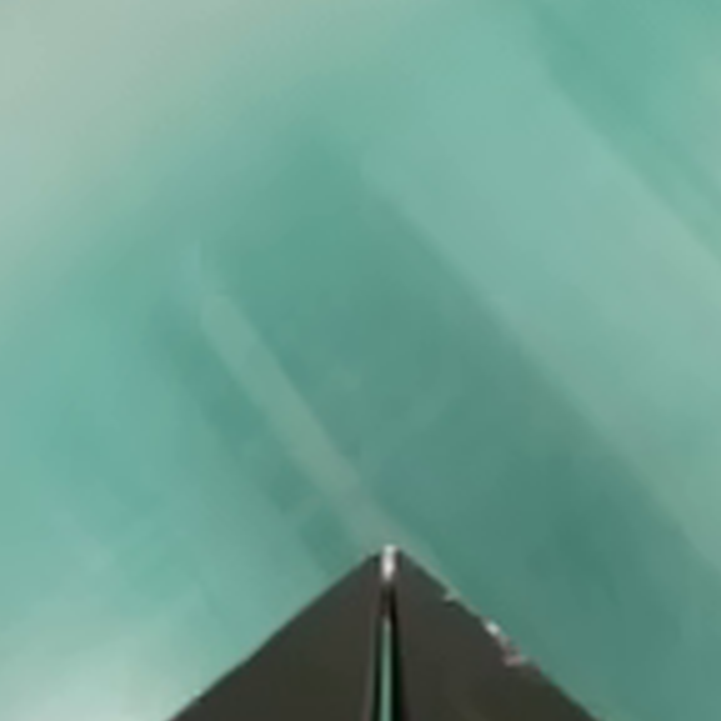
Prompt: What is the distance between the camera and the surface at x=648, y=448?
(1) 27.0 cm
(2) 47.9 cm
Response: 2

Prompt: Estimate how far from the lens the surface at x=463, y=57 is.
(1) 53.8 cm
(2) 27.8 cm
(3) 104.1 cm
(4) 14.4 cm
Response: 1

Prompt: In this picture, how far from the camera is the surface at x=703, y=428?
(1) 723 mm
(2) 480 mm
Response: 2

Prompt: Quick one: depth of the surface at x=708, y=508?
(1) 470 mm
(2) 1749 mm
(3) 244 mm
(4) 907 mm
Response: 1

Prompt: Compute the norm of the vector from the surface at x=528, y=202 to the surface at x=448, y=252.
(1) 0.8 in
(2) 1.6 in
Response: 2

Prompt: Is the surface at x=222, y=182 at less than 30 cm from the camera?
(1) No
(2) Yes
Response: 1

